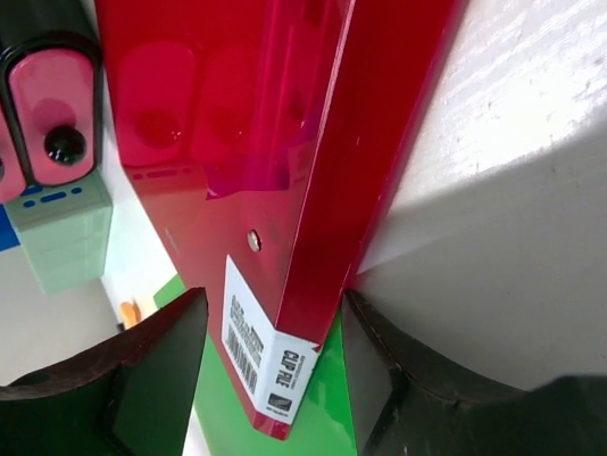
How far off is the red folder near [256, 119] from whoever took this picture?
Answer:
The camera is 14.0 cm from the red folder near [256, 119].
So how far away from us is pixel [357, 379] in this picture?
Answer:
The depth is 11.2 cm.
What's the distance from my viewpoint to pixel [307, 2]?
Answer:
Close to 10.3 cm.
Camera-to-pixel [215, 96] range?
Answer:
Pixel [215, 96] sits about 16.3 cm away.
